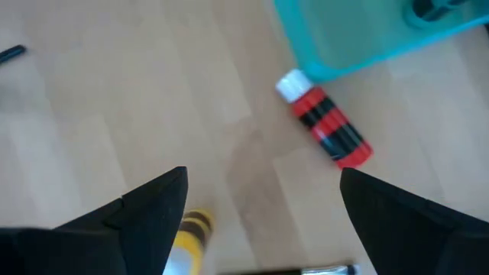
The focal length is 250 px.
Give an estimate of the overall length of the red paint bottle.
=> 106 millimetres
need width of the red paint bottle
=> 33 millimetres
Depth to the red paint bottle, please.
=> 223 millimetres
